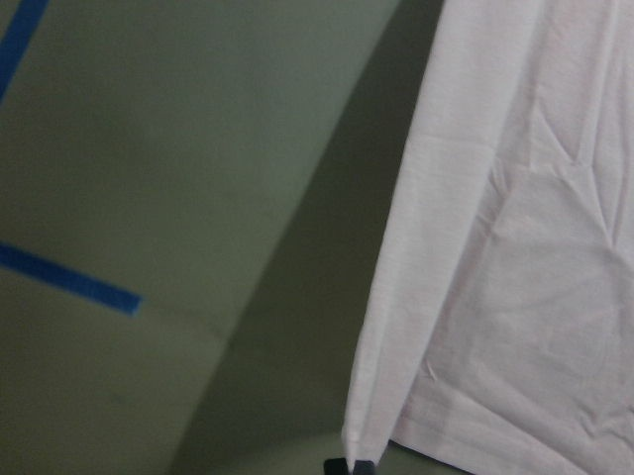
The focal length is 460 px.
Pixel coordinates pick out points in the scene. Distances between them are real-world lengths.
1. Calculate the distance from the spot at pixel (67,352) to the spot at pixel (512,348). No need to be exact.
About 24 centimetres.
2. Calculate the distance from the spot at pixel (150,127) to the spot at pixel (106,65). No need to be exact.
About 4 centimetres.
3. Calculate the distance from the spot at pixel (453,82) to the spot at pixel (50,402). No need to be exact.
About 26 centimetres.
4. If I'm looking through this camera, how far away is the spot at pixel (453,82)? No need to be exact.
About 22 centimetres.
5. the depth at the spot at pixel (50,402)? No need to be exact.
About 23 centimetres.
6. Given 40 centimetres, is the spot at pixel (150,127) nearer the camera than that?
Yes.
